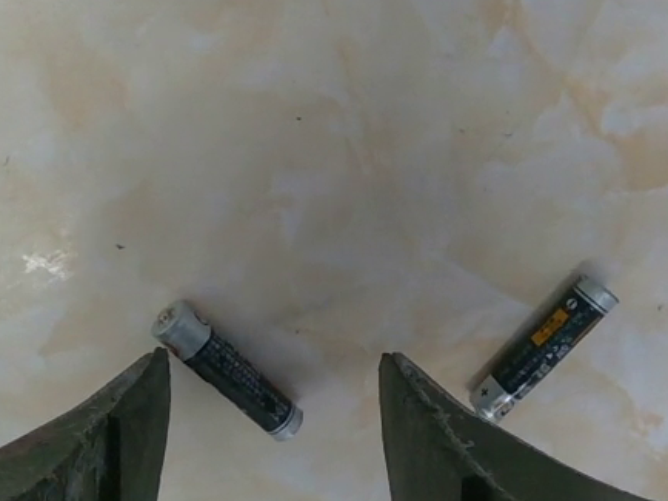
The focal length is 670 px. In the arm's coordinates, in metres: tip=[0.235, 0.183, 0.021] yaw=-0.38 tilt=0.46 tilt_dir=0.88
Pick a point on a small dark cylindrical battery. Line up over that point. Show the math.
Small dark cylindrical battery: at (179, 330)
Going straight down, the gripper lands at: (268, 345)
Error right in the picture ≈ -0.020 m
Error up in the picture ≈ 0.009 m
Picture right, in the arm's axes = (cos(yaw), sin(yaw)) = (cos(-0.38), sin(-0.38)) = (0.929, -0.371)
Picture up, in the arm's axes = (-sin(yaw), cos(yaw)) = (0.371, 0.929)
Move = error right × picture right + error up × picture up = -0.020 × (0.929, -0.371) + 0.009 × (0.371, 0.929) = (-0.015, 0.016) m
Target = tip + move = (0.235, 0.183) + (-0.015, 0.016) = (0.220, 0.199) m
Length of the move = √((-0.015)² + 0.016²) = 0.022 m
Lined up to begin with (within 0.02 m)? 0.022 ≥ 0.02, so no
